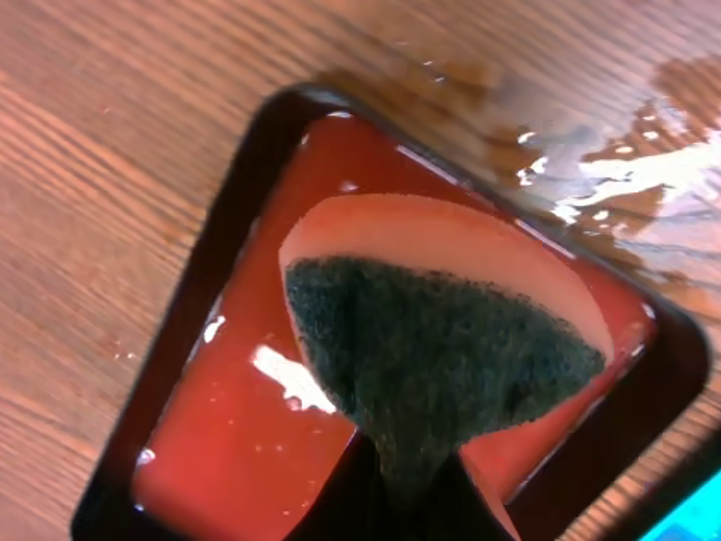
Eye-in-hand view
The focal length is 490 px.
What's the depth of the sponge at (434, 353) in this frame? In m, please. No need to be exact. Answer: 0.07 m
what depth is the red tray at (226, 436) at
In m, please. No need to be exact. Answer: 0.26 m
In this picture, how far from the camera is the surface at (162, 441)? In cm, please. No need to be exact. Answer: 27 cm
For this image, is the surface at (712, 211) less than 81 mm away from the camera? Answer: No
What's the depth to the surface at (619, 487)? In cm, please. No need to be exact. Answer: 22 cm
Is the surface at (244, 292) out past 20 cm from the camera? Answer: Yes
